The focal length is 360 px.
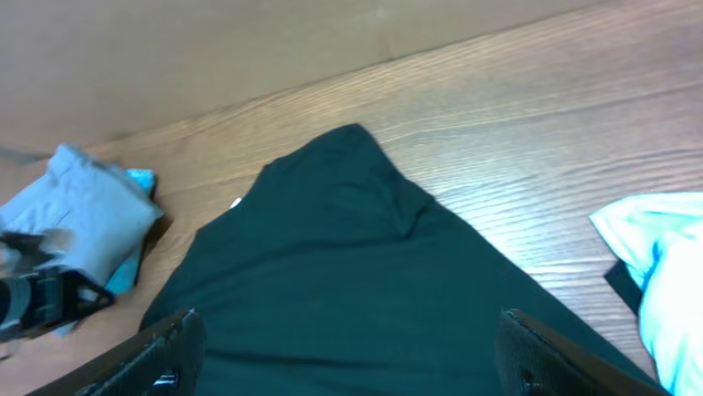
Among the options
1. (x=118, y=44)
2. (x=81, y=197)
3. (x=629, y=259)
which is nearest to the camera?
(x=629, y=259)

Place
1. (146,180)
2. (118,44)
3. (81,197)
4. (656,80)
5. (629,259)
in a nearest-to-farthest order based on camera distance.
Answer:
(629,259) < (656,80) < (118,44) < (81,197) < (146,180)

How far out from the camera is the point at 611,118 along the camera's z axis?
0.48 metres

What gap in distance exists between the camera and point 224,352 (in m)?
0.54

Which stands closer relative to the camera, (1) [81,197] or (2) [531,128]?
(2) [531,128]

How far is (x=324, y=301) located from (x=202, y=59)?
1.421 feet

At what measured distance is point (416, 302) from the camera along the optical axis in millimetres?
480

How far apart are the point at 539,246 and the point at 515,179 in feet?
0.31

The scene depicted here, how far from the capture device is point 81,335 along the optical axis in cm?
64.4

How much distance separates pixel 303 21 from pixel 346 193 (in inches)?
10.44

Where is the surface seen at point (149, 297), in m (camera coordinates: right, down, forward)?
(-0.354, 0.174, 0.623)

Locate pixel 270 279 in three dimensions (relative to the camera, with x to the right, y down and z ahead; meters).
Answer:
(-0.126, 0.126, 0.557)

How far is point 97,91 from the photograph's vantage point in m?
0.63

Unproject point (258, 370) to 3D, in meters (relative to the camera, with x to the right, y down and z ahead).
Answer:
(-0.135, 0.249, 0.516)

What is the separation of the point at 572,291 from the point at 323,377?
334 mm

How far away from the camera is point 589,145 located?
0.48 m

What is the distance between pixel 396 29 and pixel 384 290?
39.9cm

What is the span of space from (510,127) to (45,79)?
0.75m

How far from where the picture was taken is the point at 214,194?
2.142 feet

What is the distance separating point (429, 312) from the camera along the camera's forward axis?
470mm

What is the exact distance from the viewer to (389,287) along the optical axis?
49.7cm

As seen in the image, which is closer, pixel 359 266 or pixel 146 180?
pixel 359 266
